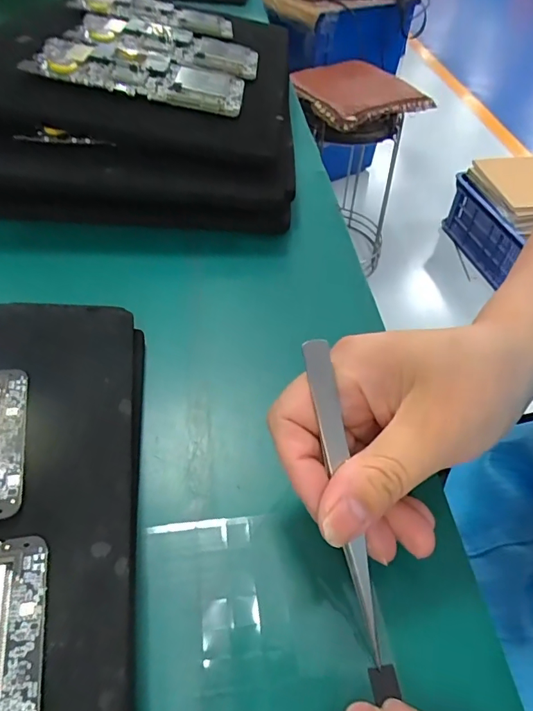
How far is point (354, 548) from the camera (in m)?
0.177
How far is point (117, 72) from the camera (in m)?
0.356
